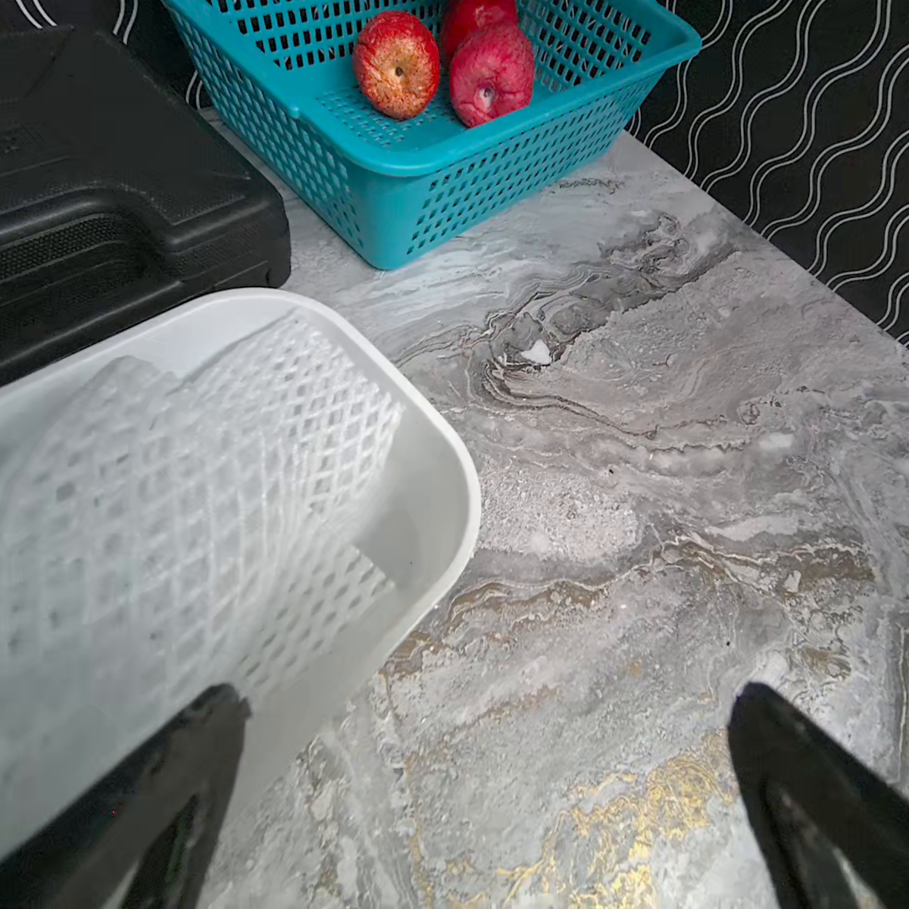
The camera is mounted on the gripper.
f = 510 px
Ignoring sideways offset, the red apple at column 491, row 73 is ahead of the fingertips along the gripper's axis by 42.3 centimetres.
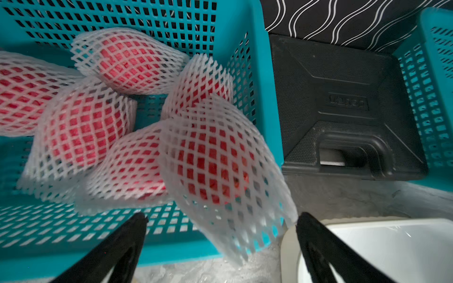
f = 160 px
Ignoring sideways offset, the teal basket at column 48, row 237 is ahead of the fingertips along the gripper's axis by 1.4 centimetres.
